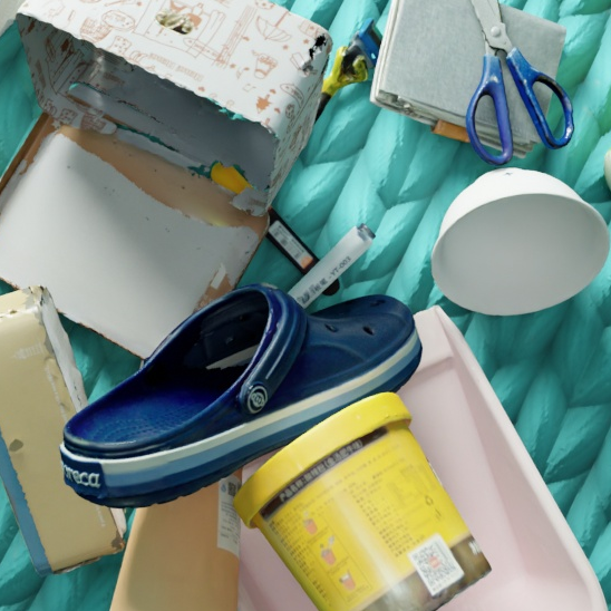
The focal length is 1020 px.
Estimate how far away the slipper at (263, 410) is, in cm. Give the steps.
Opposite edges: (64, 481), (408, 307)
Real span across the line of sight ≈ 23.2 cm
Span in the image = sqrt((408 - 64)^2 + (481 - 307)^2) = 386 px
Depth = focal length * real span / span in the image = 1020 * 23.2 / 386 = 61.3 cm
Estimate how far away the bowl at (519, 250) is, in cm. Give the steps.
Opposite edges: (432, 249), (609, 249)
Real span across the line of sight ≈ 12.2 cm
Span in the image = 609 - 432 = 177 px
Depth = focal length * real span / span in the image = 1020 * 12.2 / 177 = 70.3 cm
